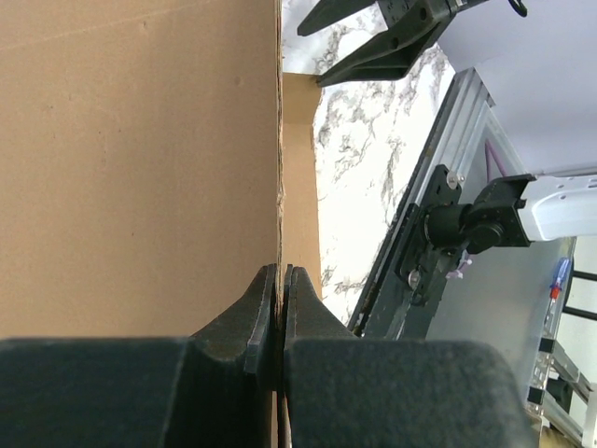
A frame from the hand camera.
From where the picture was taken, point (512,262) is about 716 millimeters away.
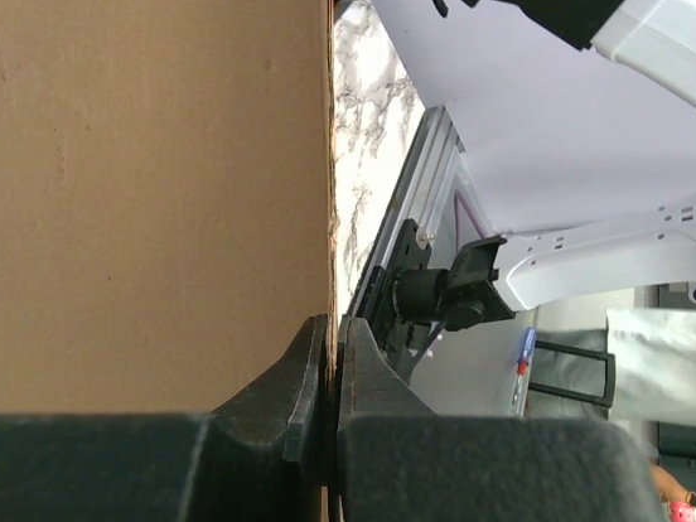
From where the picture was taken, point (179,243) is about 163 millimeters away.
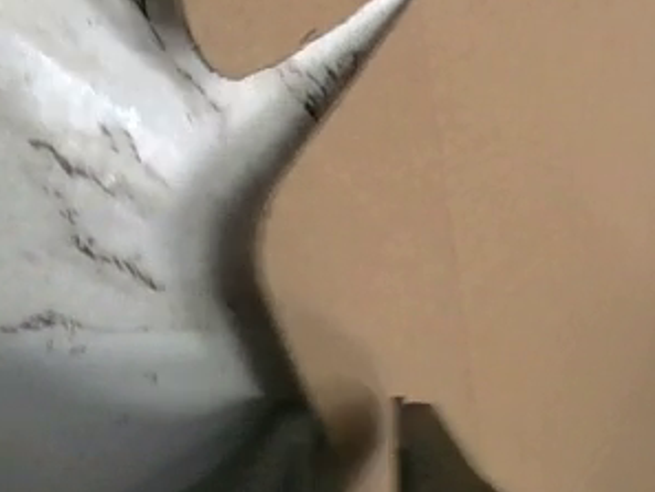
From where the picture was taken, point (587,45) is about 198 millimeters away.
